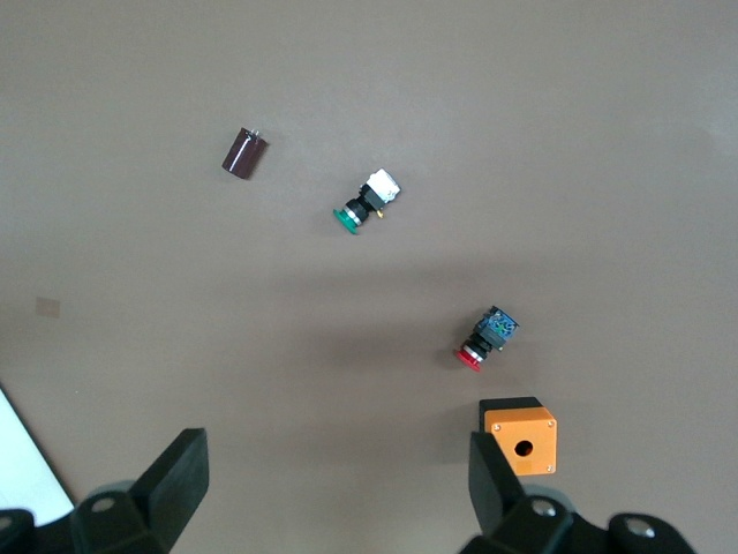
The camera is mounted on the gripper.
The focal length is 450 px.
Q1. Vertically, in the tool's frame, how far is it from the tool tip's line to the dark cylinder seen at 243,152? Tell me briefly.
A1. The dark cylinder seen at 243,152 is 16.2cm up.

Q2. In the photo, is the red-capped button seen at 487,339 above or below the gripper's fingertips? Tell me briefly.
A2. In the photo, the red-capped button seen at 487,339 is above the gripper's fingertips.

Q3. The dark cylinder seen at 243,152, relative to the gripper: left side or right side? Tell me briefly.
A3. Left, that's it.

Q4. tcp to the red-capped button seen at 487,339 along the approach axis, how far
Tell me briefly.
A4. 36.9cm forward.

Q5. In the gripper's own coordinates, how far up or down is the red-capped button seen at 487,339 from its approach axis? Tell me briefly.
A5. Go 5.7cm down.

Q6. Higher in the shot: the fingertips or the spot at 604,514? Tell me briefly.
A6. The fingertips are higher in the shot.

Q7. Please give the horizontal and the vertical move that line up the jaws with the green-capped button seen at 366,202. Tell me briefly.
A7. 0.8cm to the right and 10.6cm up, then it's aligned.

